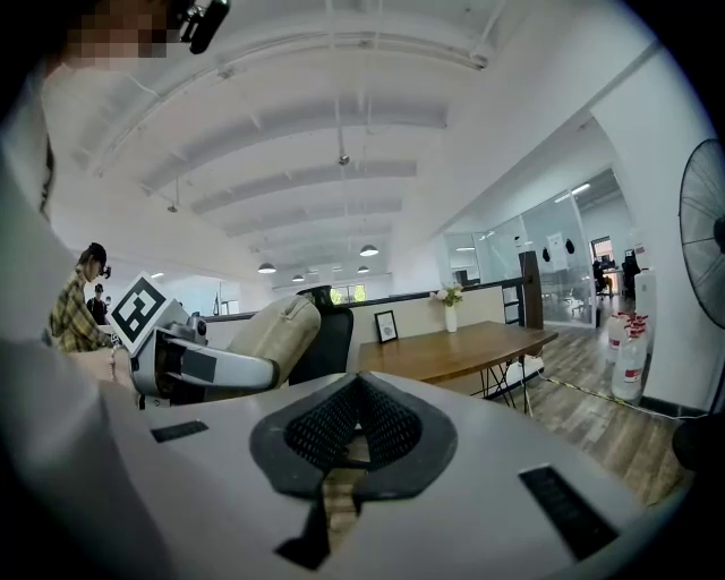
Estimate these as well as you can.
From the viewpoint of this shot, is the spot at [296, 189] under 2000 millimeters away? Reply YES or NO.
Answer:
NO
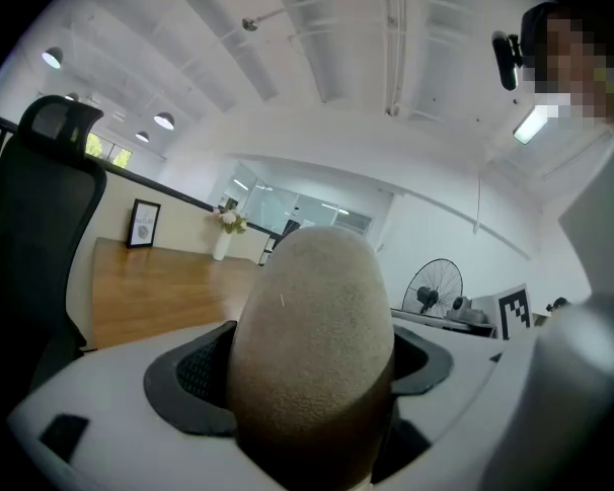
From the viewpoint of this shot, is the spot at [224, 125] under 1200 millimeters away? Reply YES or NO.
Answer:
NO
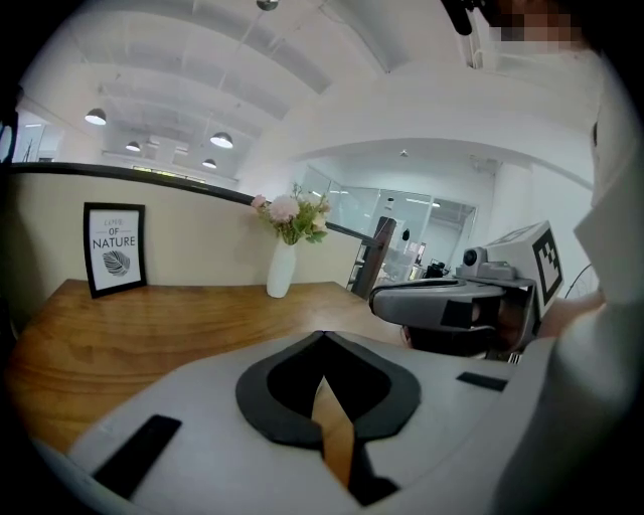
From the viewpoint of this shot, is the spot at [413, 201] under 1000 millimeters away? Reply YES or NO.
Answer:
NO
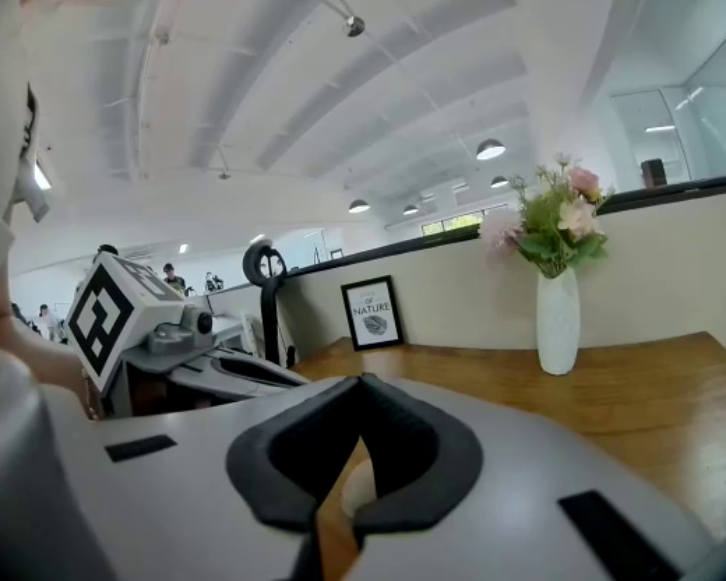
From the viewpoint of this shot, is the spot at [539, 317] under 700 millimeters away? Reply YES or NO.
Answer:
YES
